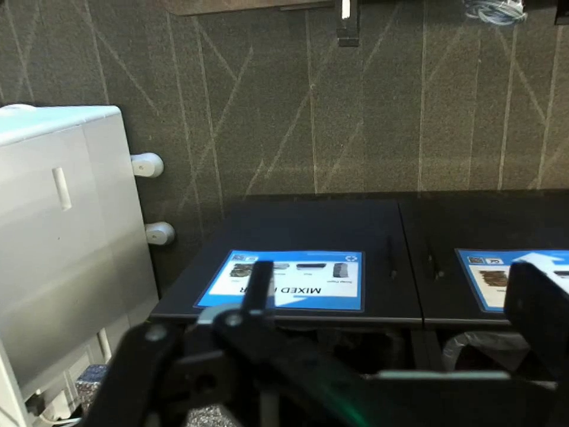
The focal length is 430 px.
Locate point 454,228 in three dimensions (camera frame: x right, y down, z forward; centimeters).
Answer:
(39.2, 3.4, 98.2)

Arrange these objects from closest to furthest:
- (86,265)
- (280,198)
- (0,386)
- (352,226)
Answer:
(0,386)
(352,226)
(86,265)
(280,198)

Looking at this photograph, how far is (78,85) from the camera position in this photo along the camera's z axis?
1.355 metres

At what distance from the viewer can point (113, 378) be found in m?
0.093

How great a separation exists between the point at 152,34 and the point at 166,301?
82.7 cm

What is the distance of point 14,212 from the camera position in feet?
3.225

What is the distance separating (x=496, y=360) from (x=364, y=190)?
0.711 metres

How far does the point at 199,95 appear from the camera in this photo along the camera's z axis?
1.293 meters

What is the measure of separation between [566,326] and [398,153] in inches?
46.09

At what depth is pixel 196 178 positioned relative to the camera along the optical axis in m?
1.392

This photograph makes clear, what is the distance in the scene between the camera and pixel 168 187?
1422 mm

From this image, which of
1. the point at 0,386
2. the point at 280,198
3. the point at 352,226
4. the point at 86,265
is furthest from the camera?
the point at 280,198

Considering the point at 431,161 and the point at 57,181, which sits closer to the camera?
the point at 57,181

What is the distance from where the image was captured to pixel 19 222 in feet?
3.268

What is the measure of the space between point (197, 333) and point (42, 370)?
3.745 feet

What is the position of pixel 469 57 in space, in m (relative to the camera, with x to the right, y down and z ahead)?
(0.486, -0.411, 1.120)

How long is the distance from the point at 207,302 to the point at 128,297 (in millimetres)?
688

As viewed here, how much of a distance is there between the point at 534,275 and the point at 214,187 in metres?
1.292

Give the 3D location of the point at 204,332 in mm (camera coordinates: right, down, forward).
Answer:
(-21, 32, 117)

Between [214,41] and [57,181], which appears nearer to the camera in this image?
[57,181]

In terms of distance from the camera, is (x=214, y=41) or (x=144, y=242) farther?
(x=144, y=242)

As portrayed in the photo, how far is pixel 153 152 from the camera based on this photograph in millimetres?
1388

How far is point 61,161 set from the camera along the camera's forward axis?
1.106 meters
